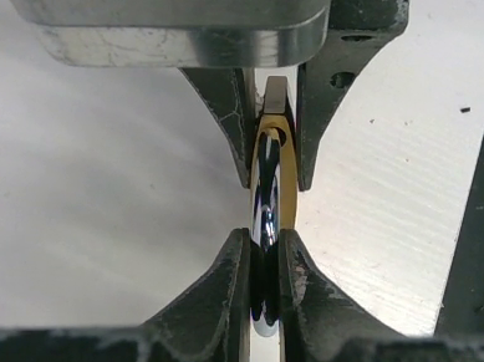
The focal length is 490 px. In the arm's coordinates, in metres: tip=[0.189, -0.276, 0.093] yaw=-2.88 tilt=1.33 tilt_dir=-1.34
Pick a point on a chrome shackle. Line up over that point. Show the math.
Chrome shackle: at (265, 209)
Where the gripper would land: (264, 238)
Error right in the image ≈ -0.001 m
Error up in the image ≈ 0.004 m
Image right, in the arm's axes = (cos(yaw), sin(yaw)) = (cos(-2.88), sin(-2.88)) = (-0.966, -0.259)
Image up, in the arm's axes = (-sin(yaw), cos(yaw)) = (0.259, -0.966)
Move = error right × image right + error up × image up = -0.001 × (-0.966, -0.259) + 0.004 × (0.259, -0.966) = (0.002, -0.004) m
Goal = tip + move = (0.189, -0.276) + (0.002, -0.004) = (0.191, -0.280) m
Distance to move = √(0.002² + (-0.004)²) = 0.004 m
Lined up before the move (within 0.02 m)? 0.004 < 0.02, so yes
